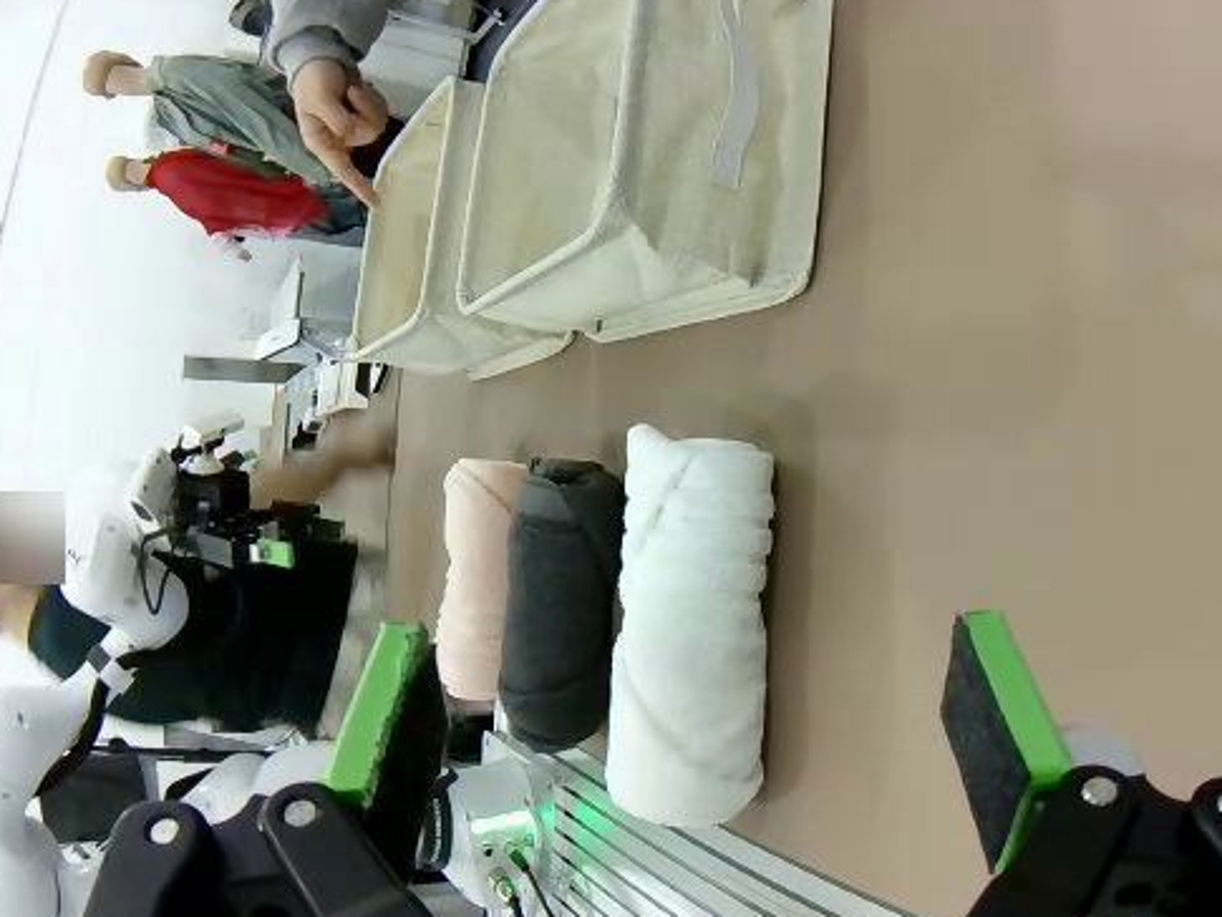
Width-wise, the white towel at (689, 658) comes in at seventy-six millimetres.
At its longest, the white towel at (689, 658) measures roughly two hundred six millimetres.
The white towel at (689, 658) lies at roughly four hundred fifty-eight millimetres from the camera.
